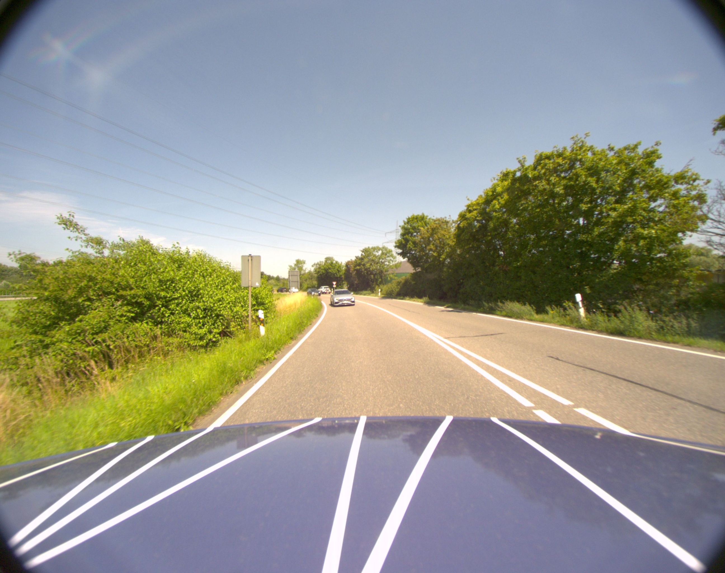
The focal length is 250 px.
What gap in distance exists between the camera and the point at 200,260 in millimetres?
8549

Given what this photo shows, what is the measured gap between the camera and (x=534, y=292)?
11961 millimetres

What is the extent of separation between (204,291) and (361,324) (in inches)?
244

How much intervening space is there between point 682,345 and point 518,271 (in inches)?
313

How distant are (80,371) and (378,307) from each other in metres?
16.0

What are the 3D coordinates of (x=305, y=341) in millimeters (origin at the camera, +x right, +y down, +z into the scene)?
(-1863, 1679, 8158)

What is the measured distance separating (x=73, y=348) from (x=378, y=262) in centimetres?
4043

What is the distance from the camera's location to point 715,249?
253 inches

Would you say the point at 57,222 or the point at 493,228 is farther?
the point at 493,228

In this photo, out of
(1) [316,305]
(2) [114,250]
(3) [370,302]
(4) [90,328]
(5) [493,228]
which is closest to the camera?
(4) [90,328]

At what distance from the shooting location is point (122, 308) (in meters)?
5.78

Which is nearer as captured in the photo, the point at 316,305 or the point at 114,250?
the point at 114,250

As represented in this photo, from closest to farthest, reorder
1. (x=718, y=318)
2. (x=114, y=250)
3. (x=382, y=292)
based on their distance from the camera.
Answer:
(x=718, y=318) → (x=114, y=250) → (x=382, y=292)

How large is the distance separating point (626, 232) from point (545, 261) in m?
2.58

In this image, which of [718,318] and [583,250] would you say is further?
[583,250]

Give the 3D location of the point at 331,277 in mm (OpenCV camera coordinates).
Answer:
(-7986, -2946, 62446)

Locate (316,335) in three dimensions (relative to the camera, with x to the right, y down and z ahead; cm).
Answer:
(-170, 166, 908)

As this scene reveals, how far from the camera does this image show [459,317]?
11949 mm

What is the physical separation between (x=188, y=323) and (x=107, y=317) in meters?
1.89

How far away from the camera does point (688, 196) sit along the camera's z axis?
871cm

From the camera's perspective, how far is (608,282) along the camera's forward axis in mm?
8799

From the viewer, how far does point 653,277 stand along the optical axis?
8.95 meters

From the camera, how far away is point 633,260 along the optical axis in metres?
8.21
